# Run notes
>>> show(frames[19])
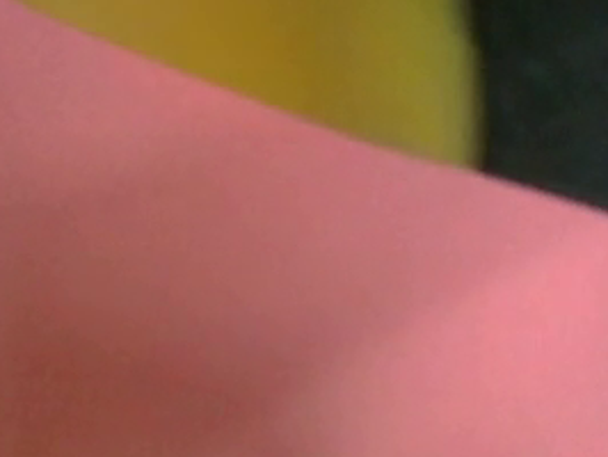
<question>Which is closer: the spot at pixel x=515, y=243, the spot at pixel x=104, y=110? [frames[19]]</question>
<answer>spot at pixel x=104, y=110</answer>
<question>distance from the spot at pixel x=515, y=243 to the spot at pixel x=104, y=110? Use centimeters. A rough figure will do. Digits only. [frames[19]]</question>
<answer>6</answer>
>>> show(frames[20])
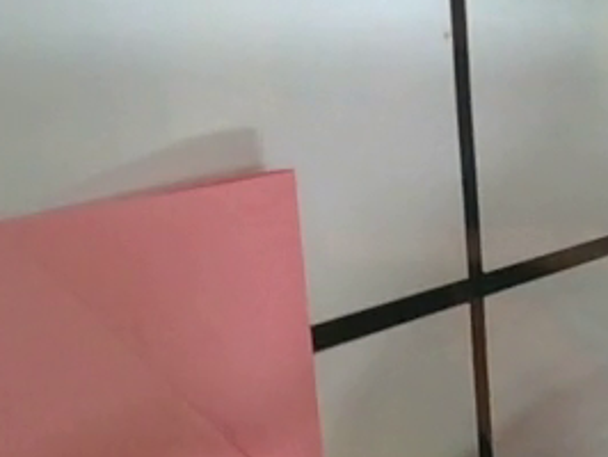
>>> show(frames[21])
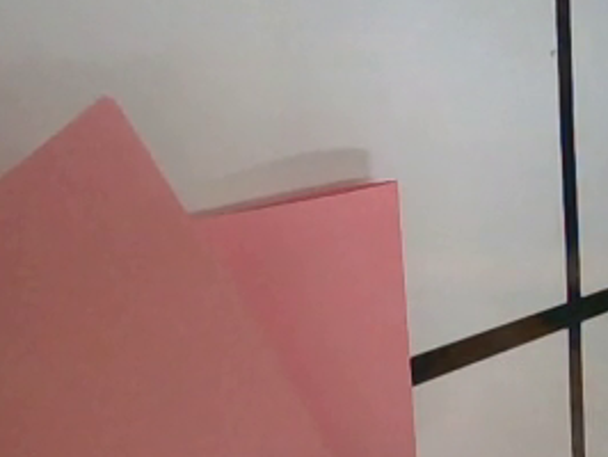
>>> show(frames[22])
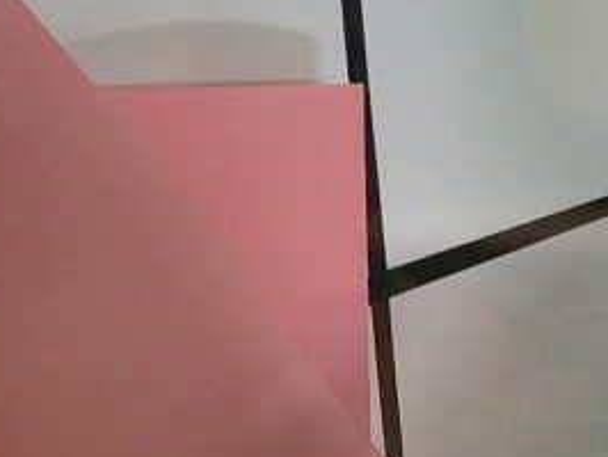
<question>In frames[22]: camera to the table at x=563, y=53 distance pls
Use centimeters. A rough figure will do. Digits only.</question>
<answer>16</answer>
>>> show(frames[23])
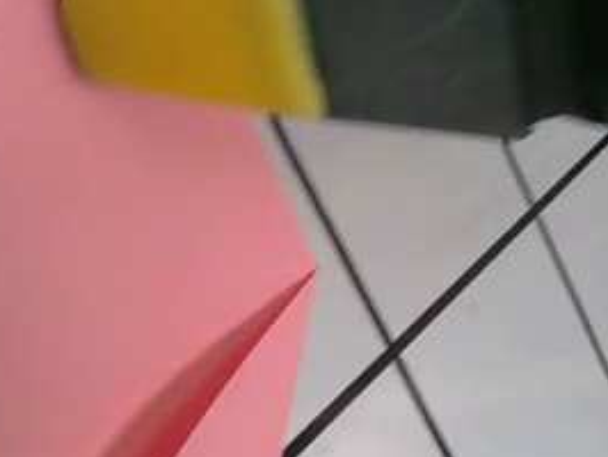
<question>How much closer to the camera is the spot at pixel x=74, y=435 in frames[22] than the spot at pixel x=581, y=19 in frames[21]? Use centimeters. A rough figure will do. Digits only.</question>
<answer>5</answer>
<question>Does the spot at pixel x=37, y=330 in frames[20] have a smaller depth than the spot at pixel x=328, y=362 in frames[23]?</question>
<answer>Yes</answer>
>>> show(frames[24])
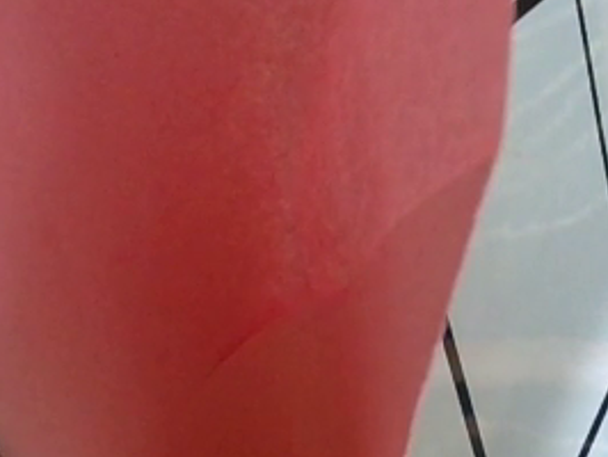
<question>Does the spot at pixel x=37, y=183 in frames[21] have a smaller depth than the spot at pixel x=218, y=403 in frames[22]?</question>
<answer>Yes</answer>
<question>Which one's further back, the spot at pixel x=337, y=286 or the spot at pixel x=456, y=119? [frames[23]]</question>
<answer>spot at pixel x=337, y=286</answer>
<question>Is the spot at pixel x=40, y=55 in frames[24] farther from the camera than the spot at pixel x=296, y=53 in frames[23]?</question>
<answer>No</answer>
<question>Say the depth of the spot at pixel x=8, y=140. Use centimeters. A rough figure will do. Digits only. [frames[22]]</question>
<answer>8</answer>
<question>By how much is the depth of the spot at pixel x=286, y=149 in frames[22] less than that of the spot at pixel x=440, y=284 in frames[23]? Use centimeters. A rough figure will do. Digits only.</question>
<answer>16</answer>
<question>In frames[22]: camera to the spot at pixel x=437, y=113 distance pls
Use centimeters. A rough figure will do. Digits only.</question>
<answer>13</answer>
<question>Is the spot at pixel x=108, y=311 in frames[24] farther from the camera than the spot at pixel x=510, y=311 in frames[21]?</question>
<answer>No</answer>
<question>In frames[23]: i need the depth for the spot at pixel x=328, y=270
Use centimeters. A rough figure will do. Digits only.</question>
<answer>24</answer>
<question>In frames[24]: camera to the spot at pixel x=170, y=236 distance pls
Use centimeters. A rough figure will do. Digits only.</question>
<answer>9</answer>
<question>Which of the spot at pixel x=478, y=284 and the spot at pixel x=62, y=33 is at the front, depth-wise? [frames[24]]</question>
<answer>spot at pixel x=62, y=33</answer>
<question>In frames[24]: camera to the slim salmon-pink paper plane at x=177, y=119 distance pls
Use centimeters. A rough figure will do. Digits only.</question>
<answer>9</answer>
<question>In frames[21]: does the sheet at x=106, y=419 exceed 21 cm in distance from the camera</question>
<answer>No</answer>
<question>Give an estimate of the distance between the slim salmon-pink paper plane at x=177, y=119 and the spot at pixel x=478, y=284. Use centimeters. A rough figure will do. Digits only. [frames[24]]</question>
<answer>9</answer>
